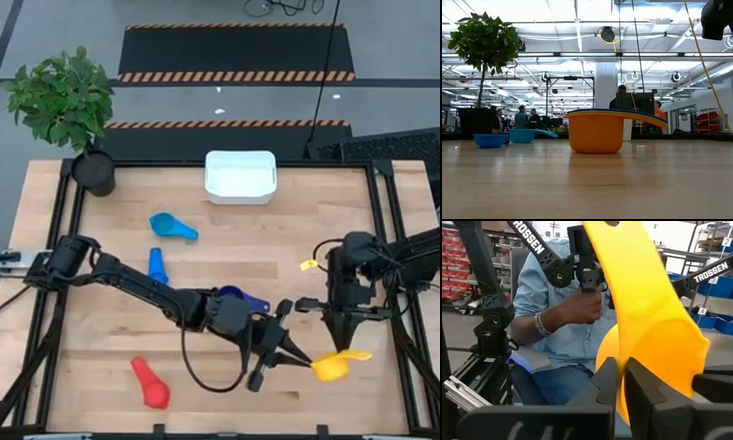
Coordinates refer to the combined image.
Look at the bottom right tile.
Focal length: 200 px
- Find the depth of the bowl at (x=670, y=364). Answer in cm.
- About 12.9 cm.
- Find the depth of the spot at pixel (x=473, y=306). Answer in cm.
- About 281.9 cm.
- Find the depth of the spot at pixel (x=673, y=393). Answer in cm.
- About 6.3 cm.
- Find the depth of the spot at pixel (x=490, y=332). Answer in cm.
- About 49.1 cm.
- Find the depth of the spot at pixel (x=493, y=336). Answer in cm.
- About 49.6 cm.
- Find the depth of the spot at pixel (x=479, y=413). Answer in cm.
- About 3.6 cm.
